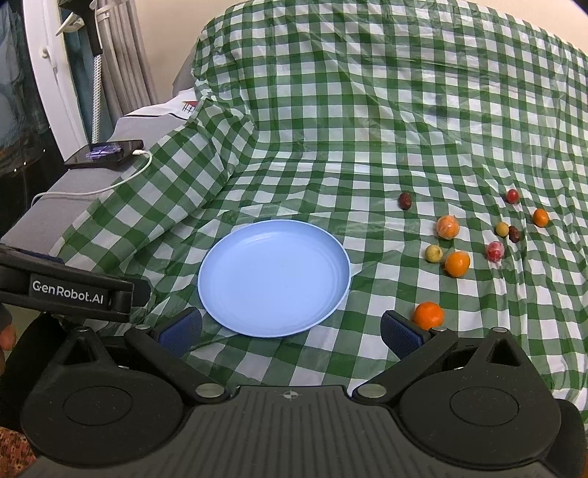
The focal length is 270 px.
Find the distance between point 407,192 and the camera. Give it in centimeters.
Its depth is about 46.5 cm.
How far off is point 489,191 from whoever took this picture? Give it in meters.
Close to 0.461 m.
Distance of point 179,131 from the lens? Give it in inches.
18.7 in or so.
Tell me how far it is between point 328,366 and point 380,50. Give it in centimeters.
The distance is about 66.2 cm.
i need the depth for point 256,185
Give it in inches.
Its depth is about 21.5 in.
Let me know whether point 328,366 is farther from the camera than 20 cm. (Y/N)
Y.
